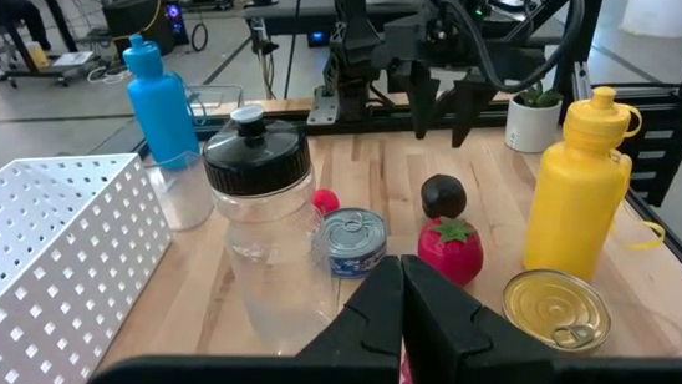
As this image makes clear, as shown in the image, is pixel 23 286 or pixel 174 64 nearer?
pixel 23 286

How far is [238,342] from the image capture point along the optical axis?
38.1cm

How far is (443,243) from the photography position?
0.380 meters

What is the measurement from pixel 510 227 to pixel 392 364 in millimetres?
482

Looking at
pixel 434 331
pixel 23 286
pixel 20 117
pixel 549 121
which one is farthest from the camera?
pixel 20 117

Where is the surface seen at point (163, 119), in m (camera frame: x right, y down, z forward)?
(-0.260, -0.107, 0.609)

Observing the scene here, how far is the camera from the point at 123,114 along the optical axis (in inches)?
125.89

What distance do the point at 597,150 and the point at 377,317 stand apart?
0.325 m

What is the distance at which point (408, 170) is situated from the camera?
605 mm

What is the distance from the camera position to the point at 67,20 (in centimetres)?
434.2

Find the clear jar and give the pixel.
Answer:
(258, 226)

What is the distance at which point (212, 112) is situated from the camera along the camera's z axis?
0.808m

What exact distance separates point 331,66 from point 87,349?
0.501m

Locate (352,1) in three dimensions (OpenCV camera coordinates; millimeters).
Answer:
(18, -283, 605)

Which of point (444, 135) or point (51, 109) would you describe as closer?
point (444, 135)

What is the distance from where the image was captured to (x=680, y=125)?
66.1cm

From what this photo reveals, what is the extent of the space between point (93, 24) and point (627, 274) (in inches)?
212.17

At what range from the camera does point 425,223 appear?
19.56 inches
